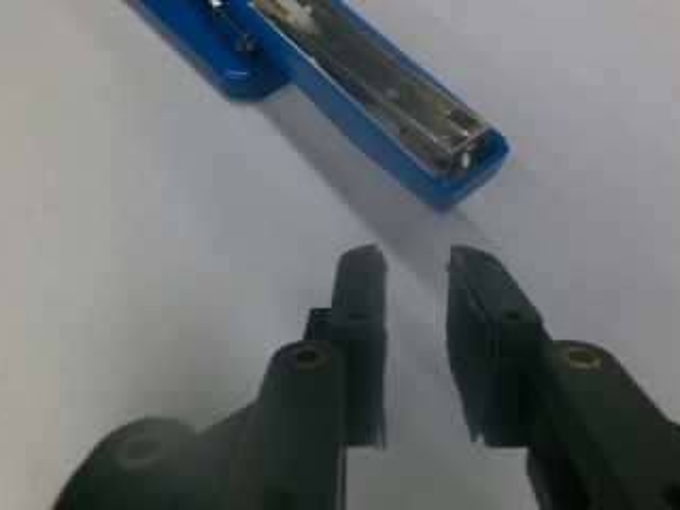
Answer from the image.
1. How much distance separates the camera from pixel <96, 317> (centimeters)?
13.6 centimeters.
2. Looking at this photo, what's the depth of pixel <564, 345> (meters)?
I'd say 0.069 meters.
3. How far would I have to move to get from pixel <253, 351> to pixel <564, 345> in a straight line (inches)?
I get 3.4 inches.
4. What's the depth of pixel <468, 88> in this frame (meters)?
0.167 meters.
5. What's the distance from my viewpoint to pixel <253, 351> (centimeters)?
Somewhere near 13.1 centimeters.
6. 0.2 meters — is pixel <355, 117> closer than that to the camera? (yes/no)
yes
